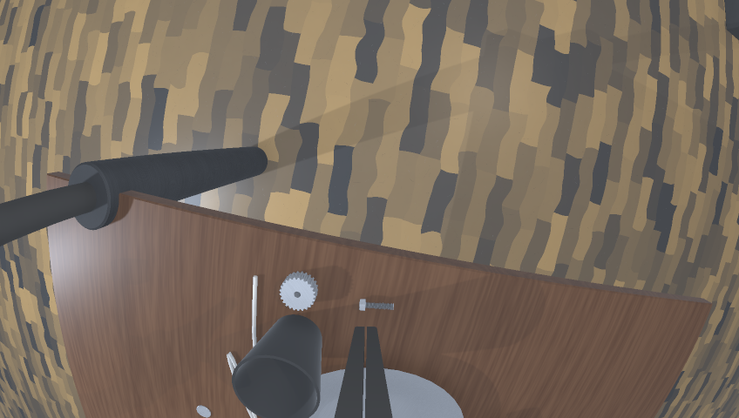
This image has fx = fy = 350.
[request] left or right of the gripper, the gear at (299,291)?
[reply] left
[request] How far away from the fingertips is the coin at (203,411) in inches?
[reply] 17.5 inches
[request] Going 10 inches along the direction the fingers point: short of the cup at (281,379) still? (yes/no)
[reply] no
